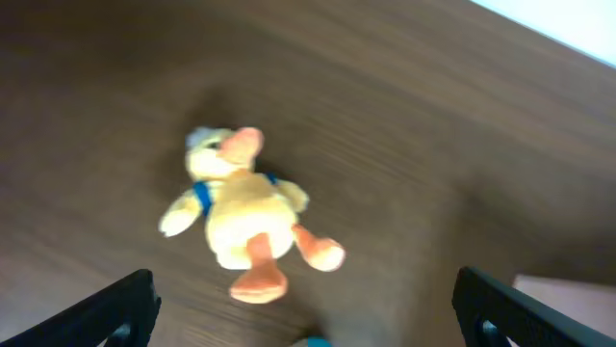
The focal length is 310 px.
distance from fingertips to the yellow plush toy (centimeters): 12.6
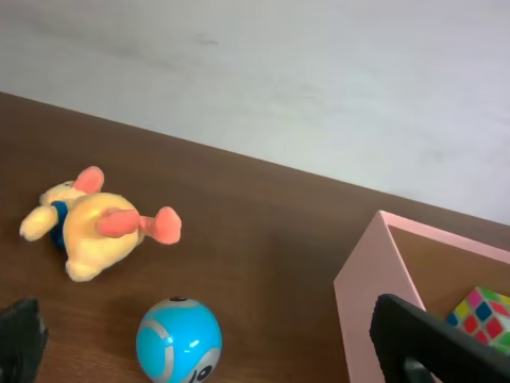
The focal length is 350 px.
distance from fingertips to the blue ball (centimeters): 13.4
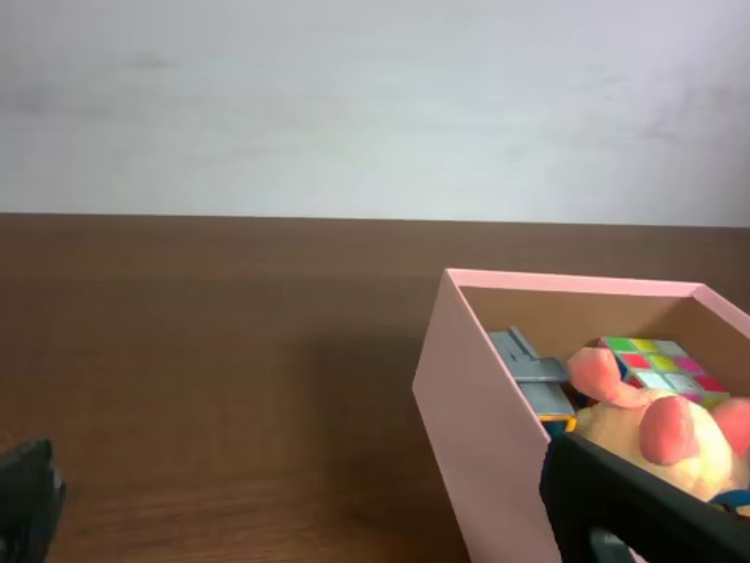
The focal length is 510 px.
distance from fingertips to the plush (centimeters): 21.7
